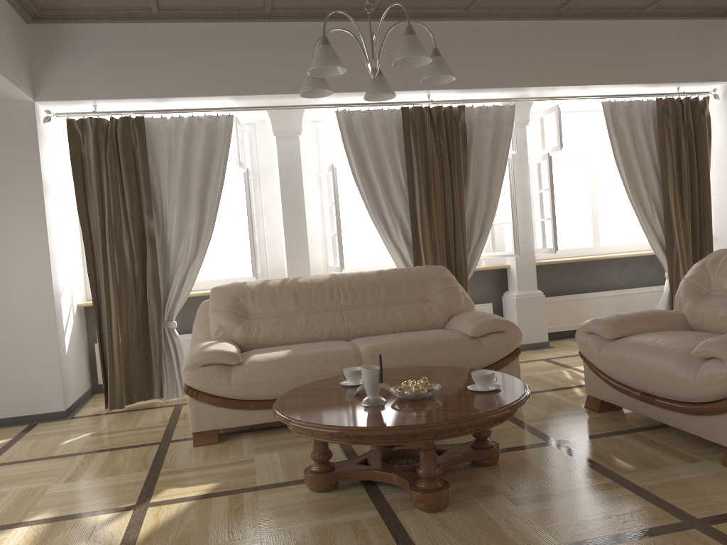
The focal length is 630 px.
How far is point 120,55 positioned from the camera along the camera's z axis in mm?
4617

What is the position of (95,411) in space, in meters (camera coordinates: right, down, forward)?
(-2.03, 1.05, 4.76)

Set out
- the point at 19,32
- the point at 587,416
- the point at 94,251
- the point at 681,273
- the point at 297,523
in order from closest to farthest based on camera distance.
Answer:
the point at 297,523 → the point at 587,416 → the point at 19,32 → the point at 94,251 → the point at 681,273

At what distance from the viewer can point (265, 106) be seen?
16.2ft

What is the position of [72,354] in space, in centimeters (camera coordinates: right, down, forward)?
(-228, 64, 493)

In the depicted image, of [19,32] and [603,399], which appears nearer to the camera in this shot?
[603,399]

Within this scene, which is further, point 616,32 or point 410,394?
point 616,32

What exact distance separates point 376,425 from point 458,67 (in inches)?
144

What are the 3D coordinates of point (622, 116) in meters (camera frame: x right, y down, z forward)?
(2.32, -1.40, 5.65)

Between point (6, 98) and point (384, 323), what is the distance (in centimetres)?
305

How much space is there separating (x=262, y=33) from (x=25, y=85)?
172 cm

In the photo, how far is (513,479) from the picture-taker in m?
2.76

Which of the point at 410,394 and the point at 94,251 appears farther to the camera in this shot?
the point at 94,251

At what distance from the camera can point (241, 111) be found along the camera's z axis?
196 inches

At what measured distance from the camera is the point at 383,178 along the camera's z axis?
17.3 feet

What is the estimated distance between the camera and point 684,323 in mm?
3592

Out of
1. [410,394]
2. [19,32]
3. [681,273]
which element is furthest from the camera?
[681,273]

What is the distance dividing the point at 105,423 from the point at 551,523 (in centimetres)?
322

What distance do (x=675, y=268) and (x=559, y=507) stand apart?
397 cm

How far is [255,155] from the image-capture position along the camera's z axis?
5821 mm

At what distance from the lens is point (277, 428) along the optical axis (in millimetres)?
3867

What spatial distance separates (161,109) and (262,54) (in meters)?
0.88

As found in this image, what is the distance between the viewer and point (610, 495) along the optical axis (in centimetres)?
251
